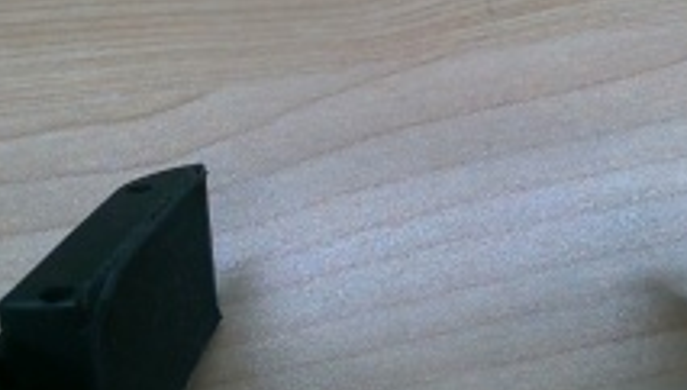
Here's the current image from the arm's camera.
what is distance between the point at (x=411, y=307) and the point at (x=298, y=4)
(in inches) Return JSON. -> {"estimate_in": 2.5}
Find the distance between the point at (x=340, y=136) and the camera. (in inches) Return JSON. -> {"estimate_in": 4.7}
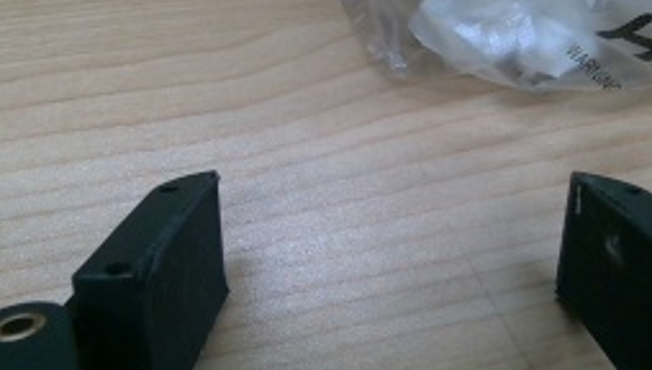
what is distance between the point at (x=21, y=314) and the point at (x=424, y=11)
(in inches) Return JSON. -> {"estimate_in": 3.5}
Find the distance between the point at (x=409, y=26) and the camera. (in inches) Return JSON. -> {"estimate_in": 4.6}
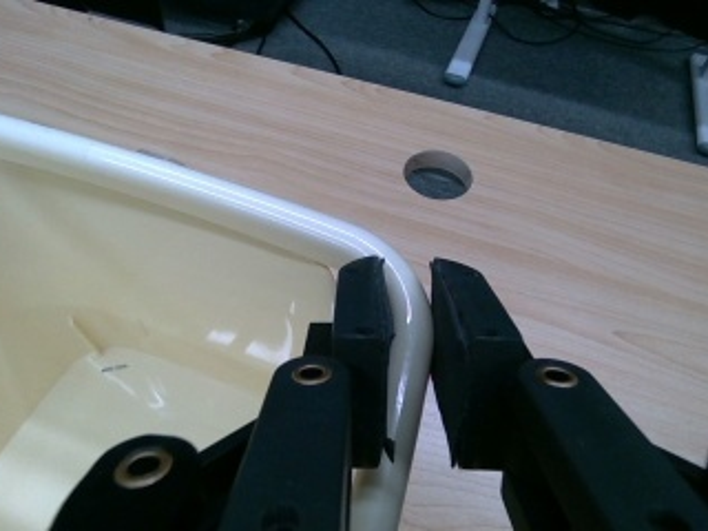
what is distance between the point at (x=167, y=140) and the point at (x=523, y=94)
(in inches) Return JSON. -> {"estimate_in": 53.9}
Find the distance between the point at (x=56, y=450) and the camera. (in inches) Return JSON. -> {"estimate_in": 8.8}
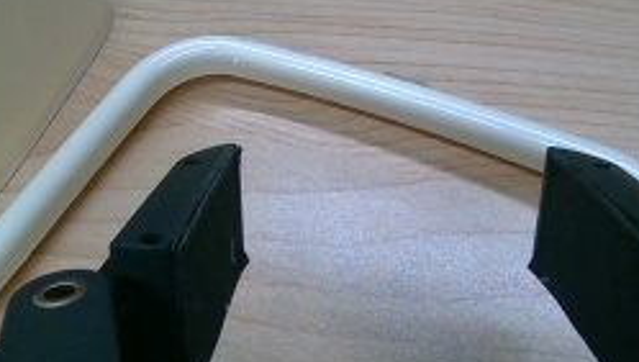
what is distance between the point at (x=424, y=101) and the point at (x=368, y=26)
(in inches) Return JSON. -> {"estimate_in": 1.8}
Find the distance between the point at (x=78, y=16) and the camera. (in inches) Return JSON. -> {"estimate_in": 7.2}
